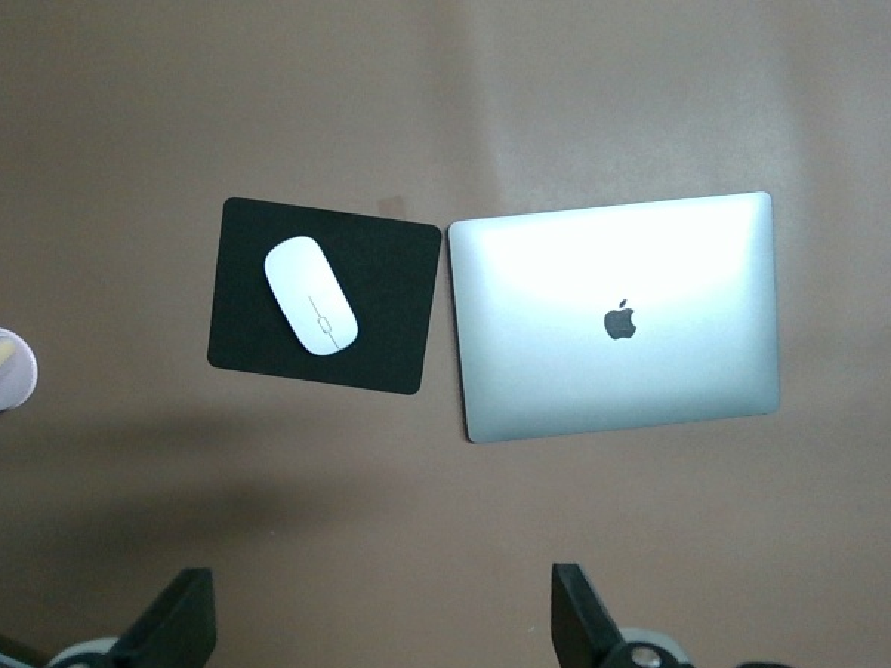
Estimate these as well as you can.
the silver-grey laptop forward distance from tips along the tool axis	38.5 centimetres.
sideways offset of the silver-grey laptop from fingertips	Right: 19.6 centimetres.
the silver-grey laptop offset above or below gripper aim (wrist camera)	Up: 7.1 centimetres.
